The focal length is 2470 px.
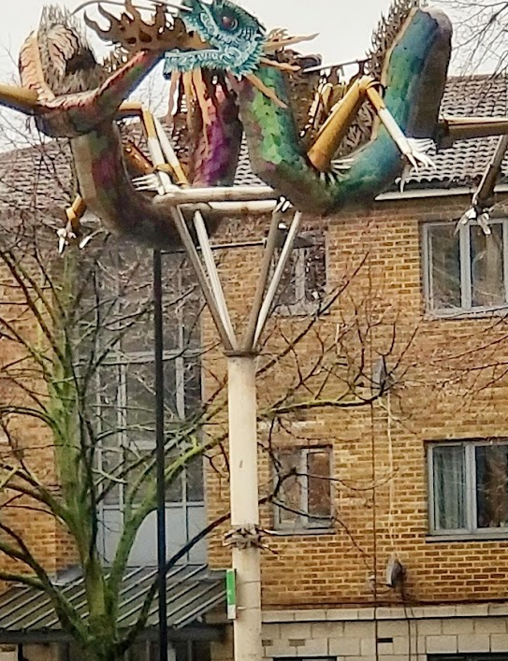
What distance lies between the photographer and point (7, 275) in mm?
35198

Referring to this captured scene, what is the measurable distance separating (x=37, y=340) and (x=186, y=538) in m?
4.85

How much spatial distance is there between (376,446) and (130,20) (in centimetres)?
1469

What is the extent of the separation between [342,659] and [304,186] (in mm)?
14935

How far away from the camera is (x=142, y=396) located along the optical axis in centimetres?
3408

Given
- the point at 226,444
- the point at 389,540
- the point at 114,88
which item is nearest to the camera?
the point at 114,88

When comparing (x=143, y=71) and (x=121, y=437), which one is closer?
(x=143, y=71)

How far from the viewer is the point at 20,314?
1300 inches

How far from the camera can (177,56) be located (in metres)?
20.9

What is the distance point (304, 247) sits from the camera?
30.4 m

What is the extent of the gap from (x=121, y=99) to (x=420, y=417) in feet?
46.0

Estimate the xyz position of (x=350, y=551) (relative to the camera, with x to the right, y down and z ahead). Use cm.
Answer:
(135, 310, 3457)

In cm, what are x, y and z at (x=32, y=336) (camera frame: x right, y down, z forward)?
(-309, 8, 3439)

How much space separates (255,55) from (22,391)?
12356 millimetres

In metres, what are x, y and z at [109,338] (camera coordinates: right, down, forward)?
(-1.76, 0.10, 30.09)

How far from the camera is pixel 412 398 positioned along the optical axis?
3340 centimetres

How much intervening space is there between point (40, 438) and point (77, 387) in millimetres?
7850

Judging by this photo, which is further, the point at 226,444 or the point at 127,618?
the point at 127,618

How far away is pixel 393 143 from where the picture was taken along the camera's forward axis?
20.9 metres

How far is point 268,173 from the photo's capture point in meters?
20.6

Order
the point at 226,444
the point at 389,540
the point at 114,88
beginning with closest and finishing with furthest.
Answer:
the point at 114,88
the point at 226,444
the point at 389,540

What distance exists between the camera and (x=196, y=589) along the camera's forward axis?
1374 inches

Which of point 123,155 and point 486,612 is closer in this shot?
point 123,155
